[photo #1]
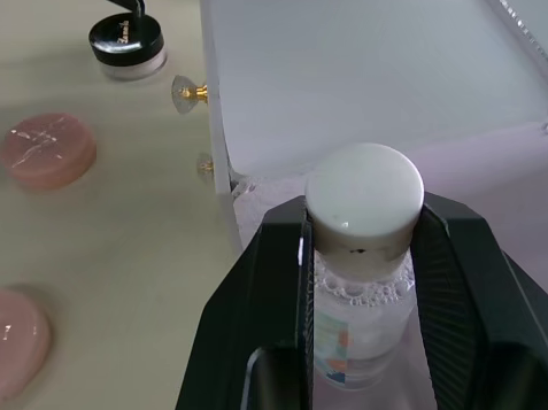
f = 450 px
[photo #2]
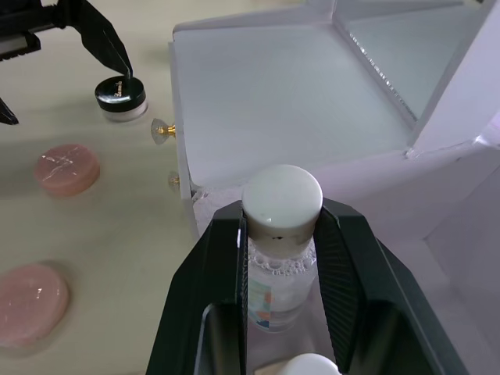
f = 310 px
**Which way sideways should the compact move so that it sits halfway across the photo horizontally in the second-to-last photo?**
right

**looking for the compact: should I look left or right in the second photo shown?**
left

